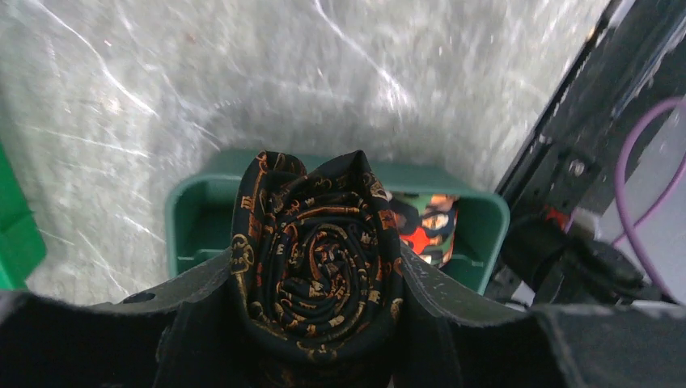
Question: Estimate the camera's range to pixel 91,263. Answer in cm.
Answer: 30.6 cm, roughly.

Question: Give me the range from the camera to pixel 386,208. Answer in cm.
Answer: 11.4 cm or so.

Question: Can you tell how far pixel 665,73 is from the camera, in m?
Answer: Pixel 665,73 sits about 0.316 m away.

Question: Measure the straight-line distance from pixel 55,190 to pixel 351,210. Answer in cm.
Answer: It comes to 28.1 cm.

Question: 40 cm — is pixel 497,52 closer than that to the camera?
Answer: Yes

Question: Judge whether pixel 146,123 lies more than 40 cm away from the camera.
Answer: No

